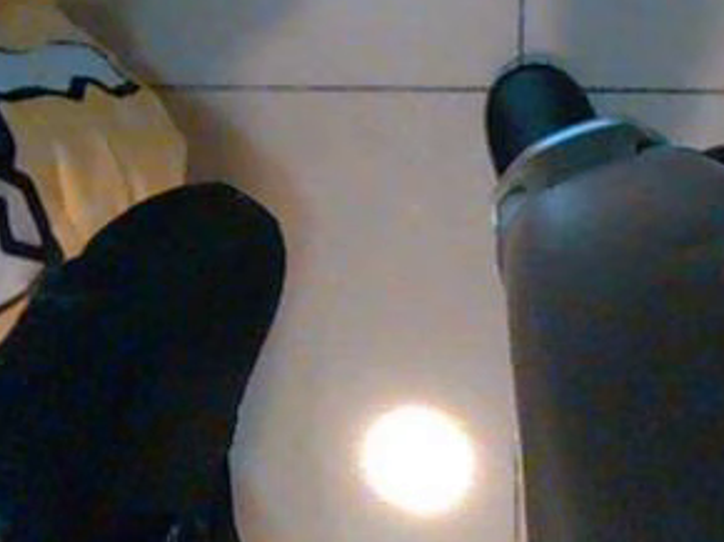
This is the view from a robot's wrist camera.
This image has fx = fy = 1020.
Operator: Is the camera more than 1100 mm away from the surface at (715, 56)?
A: No
B: Yes
Robot: A
Operator: Guess how far the surface at (690, 508) is from the lens.
A: 107 mm
B: 173 mm
C: 66 mm
Robot: A
Operator: How far does the camera sit from the surface at (298, 171)?
A: 58 mm
B: 281 mm
C: 128 mm
D: 615 mm
Robot: D
Operator: Tell me the distance from the camera to the surface at (56, 290).
A: 25 mm
B: 83 mm
C: 46 mm
Robot: B
Operator: Does the gap between the lens and the surface at (557, 158) exceed 560 mm?
A: Yes
B: No
Robot: B
Operator: How far away does the surface at (300, 398) sit from the point where this was shot?
A: 1380 mm
B: 2906 mm
C: 656 mm
D: 6118 mm
Robot: C
